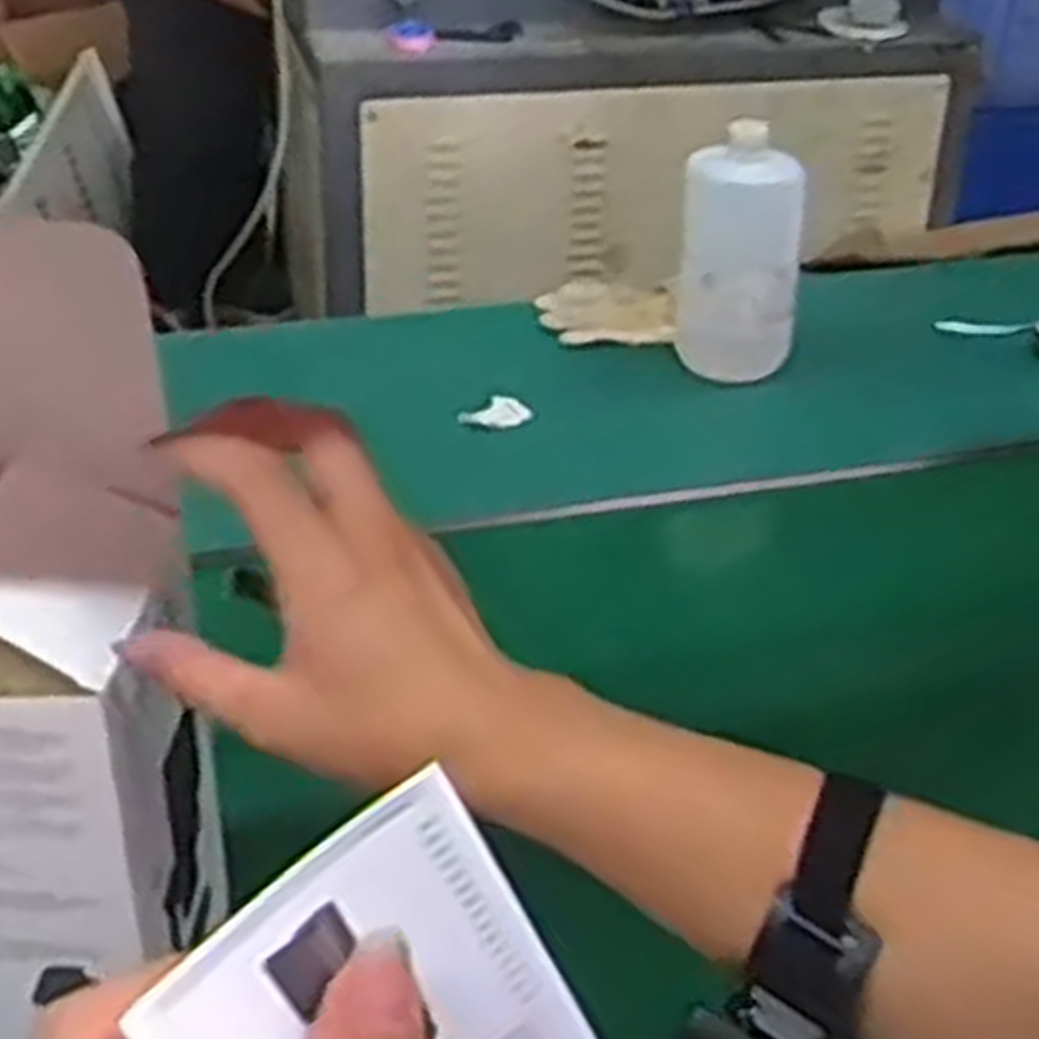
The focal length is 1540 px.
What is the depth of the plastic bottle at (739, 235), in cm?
124.3
